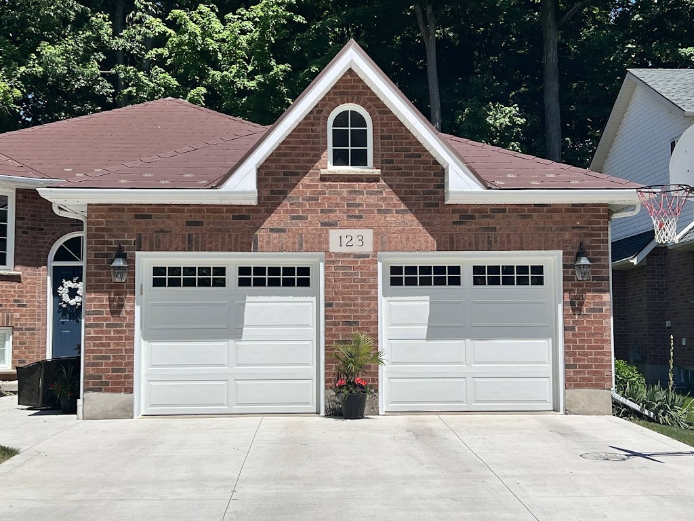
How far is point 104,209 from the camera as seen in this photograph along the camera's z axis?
13023 mm

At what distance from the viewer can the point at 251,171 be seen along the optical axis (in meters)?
12.8

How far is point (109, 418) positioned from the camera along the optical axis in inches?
509

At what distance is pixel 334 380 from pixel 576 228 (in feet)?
14.9

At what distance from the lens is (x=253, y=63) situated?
29688mm

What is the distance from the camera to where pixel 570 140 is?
36.0 metres

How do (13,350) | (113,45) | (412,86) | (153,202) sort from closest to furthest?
(153,202), (13,350), (113,45), (412,86)

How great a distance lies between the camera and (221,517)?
23.6ft

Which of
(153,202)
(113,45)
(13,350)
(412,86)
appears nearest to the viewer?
(153,202)

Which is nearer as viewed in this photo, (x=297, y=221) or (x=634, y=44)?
(x=297, y=221)

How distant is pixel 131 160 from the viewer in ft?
57.7

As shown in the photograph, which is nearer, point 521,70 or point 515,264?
point 515,264

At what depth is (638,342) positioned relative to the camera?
2222 centimetres

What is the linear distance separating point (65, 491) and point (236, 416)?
5.22 meters

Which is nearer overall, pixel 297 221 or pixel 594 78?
pixel 297 221

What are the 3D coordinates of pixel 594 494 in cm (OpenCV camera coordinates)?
(233, 220, 794)

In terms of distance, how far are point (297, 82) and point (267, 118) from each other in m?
1.72

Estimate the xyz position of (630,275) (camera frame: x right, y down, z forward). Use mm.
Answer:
(7704, 414, 22906)

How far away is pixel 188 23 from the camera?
29.0m

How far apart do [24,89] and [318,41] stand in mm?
10369

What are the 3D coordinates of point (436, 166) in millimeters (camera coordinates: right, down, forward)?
(1418, -1483, 13320)

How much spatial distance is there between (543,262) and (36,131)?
40.4 feet

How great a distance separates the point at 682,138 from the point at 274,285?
636cm
